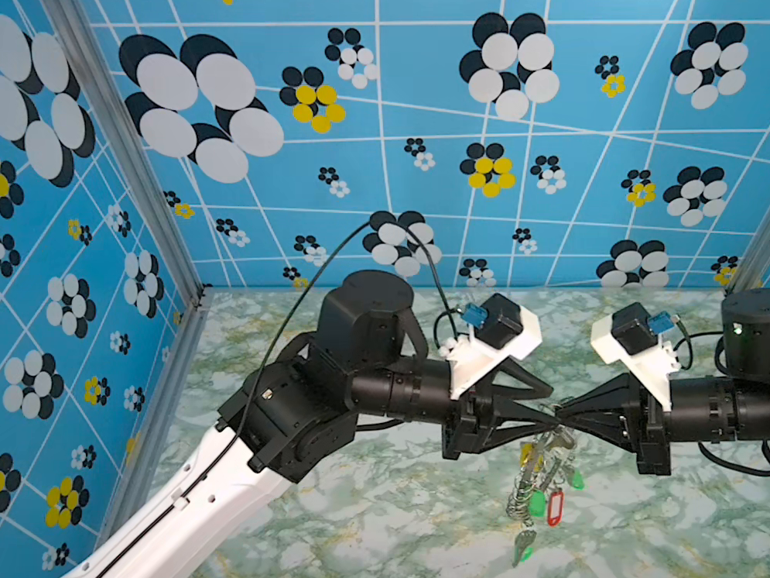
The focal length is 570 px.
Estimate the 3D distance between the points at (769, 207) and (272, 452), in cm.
107.9
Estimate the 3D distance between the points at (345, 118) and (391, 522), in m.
0.677
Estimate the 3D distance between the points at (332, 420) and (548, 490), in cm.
33.9
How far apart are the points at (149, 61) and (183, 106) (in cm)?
7.9
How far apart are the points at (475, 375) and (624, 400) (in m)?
0.141
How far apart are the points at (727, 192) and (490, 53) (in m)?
0.529
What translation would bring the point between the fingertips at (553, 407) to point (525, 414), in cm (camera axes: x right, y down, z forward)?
-3.3, 0.1, -4.1
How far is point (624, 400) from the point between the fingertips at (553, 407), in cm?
6.3
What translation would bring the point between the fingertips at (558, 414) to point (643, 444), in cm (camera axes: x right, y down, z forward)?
6.7, 2.1, -4.6
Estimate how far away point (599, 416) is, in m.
0.558
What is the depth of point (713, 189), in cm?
107.2
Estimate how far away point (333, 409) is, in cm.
43.9
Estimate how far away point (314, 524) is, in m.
0.908
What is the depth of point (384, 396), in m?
0.477
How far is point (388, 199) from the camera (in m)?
1.097
